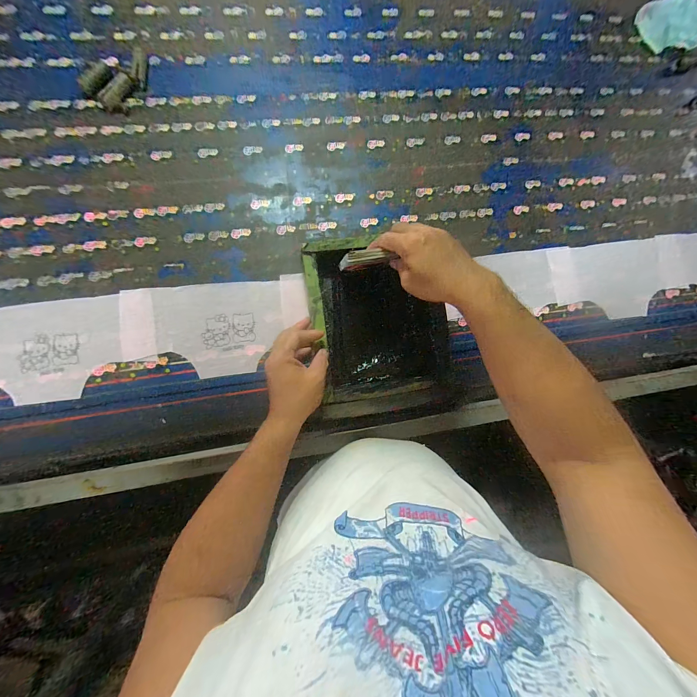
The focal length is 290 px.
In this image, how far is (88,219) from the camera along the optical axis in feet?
1.577

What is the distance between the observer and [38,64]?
50.8cm

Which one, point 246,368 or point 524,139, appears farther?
point 524,139

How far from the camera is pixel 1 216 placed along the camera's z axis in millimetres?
476

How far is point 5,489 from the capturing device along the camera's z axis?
1.475 feet

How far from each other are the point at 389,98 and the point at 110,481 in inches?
33.13

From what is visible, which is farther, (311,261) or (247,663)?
(311,261)

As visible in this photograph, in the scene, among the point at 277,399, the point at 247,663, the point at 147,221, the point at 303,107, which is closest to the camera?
the point at 247,663

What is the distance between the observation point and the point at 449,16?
61.5cm

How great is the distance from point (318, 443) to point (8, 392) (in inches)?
18.81

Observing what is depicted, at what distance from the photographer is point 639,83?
2.163 feet

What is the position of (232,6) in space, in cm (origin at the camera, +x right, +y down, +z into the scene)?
(-22.2, -65.5, 56.3)

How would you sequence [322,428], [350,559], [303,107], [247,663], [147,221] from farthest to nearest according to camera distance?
1. [303,107]
2. [147,221]
3. [322,428]
4. [350,559]
5. [247,663]

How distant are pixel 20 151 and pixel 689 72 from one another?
1.380 metres

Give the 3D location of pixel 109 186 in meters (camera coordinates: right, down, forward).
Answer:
(-0.401, -0.271, 0.493)

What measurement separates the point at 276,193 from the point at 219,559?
21.69 inches

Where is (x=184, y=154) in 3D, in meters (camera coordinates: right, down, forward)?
(-0.288, -0.341, 0.516)

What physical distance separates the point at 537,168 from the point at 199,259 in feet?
2.215

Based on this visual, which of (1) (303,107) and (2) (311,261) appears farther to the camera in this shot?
(1) (303,107)

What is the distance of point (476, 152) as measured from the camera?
1.913 feet

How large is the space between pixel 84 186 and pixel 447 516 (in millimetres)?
729

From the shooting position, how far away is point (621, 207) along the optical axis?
615 millimetres

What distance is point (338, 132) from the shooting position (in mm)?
550
